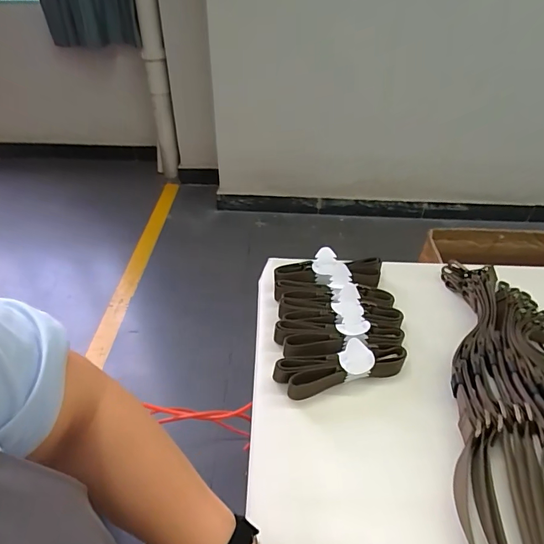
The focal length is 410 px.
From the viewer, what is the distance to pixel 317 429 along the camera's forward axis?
1.778 feet

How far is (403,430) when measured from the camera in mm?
539

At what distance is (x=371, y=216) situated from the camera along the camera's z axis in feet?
8.03

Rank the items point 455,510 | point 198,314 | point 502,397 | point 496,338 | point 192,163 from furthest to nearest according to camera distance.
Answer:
point 192,163, point 198,314, point 496,338, point 502,397, point 455,510

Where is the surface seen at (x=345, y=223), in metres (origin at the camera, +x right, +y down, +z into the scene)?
(0.447, -0.296, 2.499)

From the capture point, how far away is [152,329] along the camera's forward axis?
1872 mm

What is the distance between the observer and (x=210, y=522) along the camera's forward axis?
34.2cm

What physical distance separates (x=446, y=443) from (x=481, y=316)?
235mm

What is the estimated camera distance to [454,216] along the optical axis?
237.3 centimetres

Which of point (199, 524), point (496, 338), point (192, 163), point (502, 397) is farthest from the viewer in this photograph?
point (192, 163)

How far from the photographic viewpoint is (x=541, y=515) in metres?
0.46

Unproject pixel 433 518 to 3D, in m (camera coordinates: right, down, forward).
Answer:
(0.181, 0.279, 0.464)

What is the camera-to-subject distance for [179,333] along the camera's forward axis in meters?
1.89

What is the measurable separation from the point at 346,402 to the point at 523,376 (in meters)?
0.25

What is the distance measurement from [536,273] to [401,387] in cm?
41.4

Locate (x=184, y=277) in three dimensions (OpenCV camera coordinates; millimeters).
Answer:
(-466, 29, 2151)

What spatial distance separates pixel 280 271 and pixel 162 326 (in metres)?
1.33

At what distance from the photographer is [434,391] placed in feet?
1.90

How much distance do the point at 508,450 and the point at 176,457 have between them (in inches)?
16.06

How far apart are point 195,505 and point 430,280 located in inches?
23.06

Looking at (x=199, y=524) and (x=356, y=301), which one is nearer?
(x=199, y=524)

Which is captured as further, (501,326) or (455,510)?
(501,326)

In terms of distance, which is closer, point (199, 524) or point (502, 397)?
point (199, 524)
